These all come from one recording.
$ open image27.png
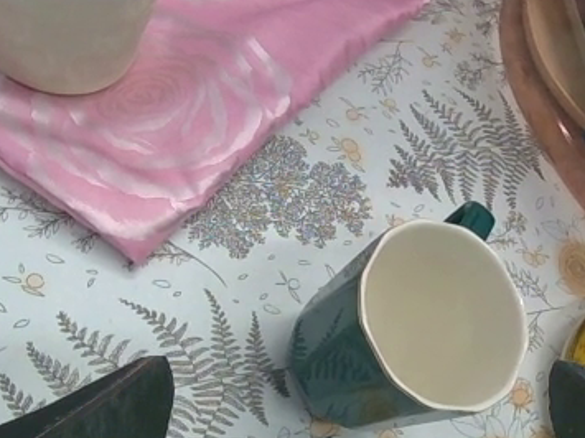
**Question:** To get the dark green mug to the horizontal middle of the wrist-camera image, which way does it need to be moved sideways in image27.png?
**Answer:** Left

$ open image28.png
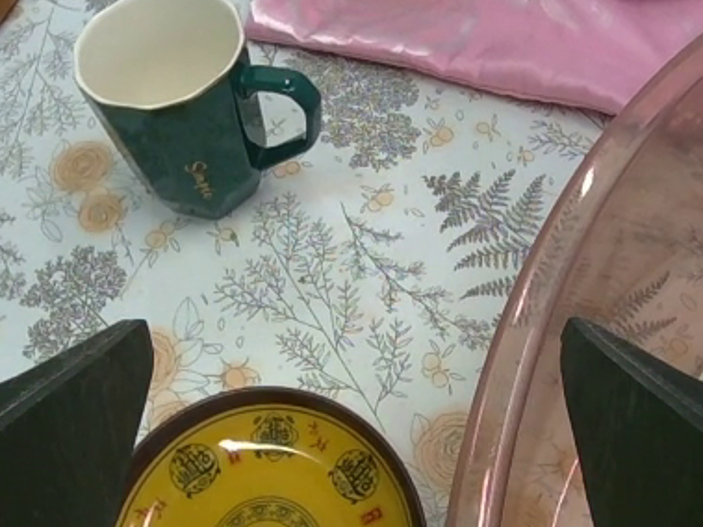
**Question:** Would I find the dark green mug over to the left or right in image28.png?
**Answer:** Left

